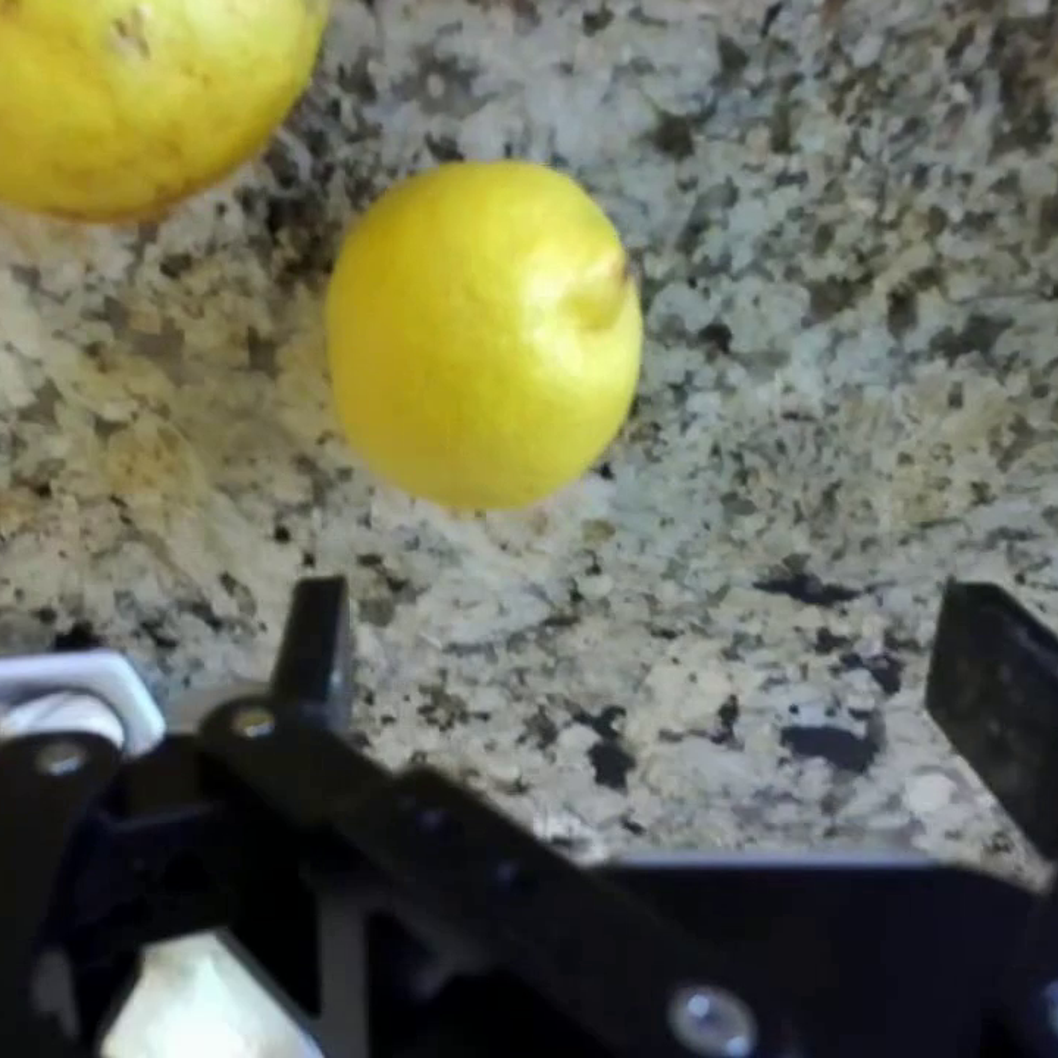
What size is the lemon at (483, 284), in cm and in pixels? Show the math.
Real span ≈ 6.2 cm
Endpoints: (483, 163), (483, 507)
Span in pixels = 507 - 163 = 344 px
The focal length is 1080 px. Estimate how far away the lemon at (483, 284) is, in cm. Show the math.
Depth = focal length × real span / span in pixels = 1080 × 6.2 / 344 = 19.5 cm
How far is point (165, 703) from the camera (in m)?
0.323
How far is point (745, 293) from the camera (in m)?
0.234
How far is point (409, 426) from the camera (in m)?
0.193
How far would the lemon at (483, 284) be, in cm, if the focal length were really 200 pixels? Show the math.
Depth = focal length × real span / span in pixels = 200 × 6.2 / 344 = 3.6 cm
